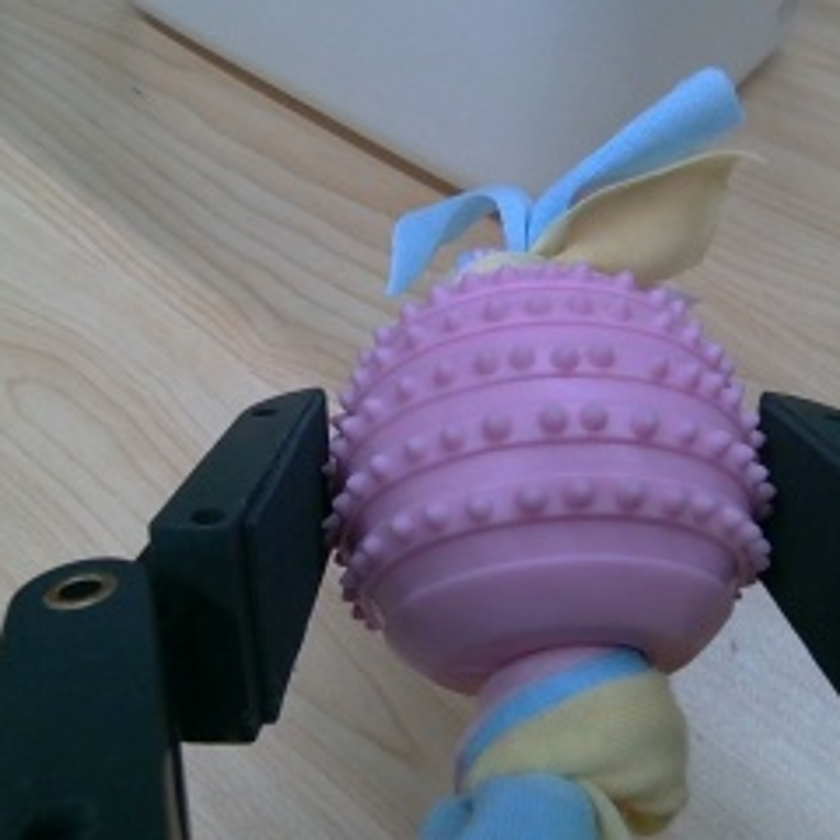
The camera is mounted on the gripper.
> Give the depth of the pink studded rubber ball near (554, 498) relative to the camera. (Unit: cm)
7.6 centimetres.
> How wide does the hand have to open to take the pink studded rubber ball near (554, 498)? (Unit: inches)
1.9 inches.
